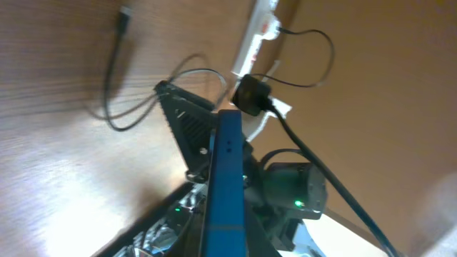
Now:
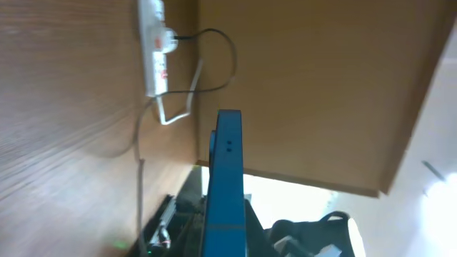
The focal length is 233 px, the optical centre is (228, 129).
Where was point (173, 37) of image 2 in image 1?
[278, 28]
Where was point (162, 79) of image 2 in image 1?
[249, 62]
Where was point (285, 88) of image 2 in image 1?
[350, 115]
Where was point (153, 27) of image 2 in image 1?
[265, 12]
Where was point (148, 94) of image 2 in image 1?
[233, 71]
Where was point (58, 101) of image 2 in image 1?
[182, 43]
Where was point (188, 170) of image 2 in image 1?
hidden
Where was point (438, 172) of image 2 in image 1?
out of view
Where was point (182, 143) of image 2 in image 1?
hidden
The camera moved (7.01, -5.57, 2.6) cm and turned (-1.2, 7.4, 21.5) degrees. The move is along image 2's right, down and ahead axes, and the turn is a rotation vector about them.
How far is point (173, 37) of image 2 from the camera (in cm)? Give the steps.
Match in image 1: (278, 28)
Lens distortion: small
Without the rotation = (278, 28) rotated by (1.2, -7.4, -21.5) degrees = (207, 17)
Disparity in x = 207 - 173 = 34 px
Pixels from centre = 207 - 228 = -21 px
Depth = (focal length * move right - pixels from centre * move ahead) / disparity = (233 * 7.01 - (-21) * 2.6) / 34 = (1633.33 - (-54.6)) / 34 = 1687.93 / 34 = 49.6 cm
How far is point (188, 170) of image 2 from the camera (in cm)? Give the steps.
Match in image 1: hidden, so can't triangulate
Depth: about 92.0 cm
